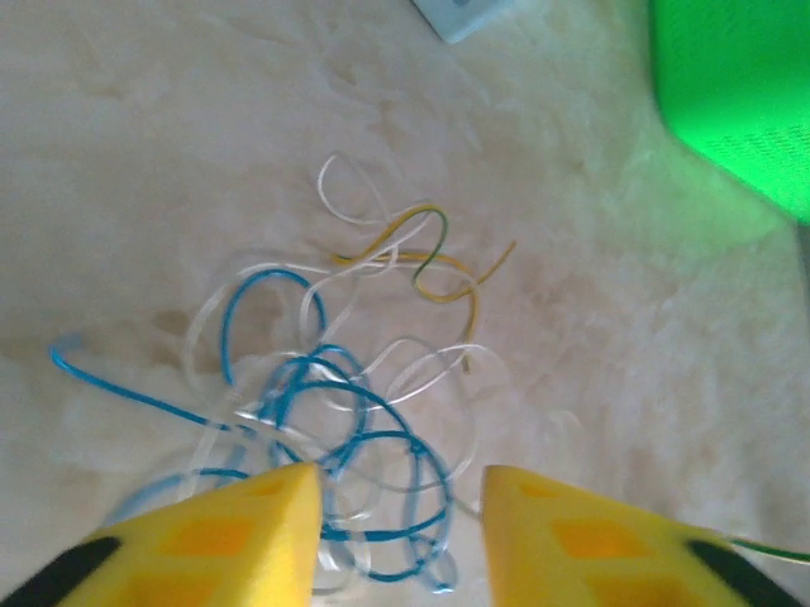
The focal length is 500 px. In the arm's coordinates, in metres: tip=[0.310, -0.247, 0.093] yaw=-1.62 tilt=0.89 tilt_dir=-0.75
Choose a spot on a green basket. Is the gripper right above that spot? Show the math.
Green basket: at (729, 57)
Going straight down, the gripper lands at: (244, 453)
Error right in the image: about 0.259 m
Error up in the image: about 0.220 m
Image right, in the arm's axes = (cos(yaw), sin(yaw)) = (cos(-1.62), sin(-1.62)) = (-0.049, -0.999)
Image up, in the arm's axes = (-sin(yaw), cos(yaw)) = (0.999, -0.049)
Move = error right * image right + error up * image up = 0.259 * (-0.049, -0.999) + 0.220 * (0.999, -0.049) = (0.207, -0.270) m
Target = tip + move = (0.310, -0.247) + (0.207, -0.270) = (0.517, -0.517) m
Length of the move = sqrt(0.207^2 + (-0.270)^2) = 0.340 m
Lined up (within 0.02 m)? 0.340 >= 0.02, so no
